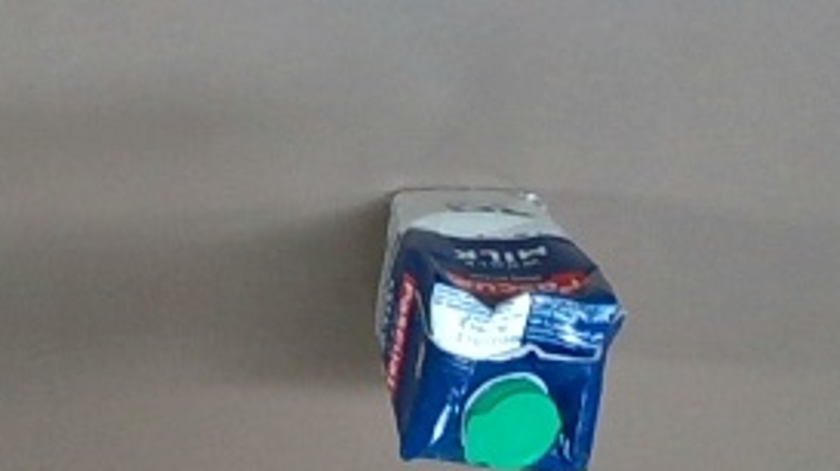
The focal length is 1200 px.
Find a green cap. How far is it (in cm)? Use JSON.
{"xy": [515, 426], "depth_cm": 39.6}
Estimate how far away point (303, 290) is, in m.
0.597
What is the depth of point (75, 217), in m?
0.594
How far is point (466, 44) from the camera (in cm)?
58.0
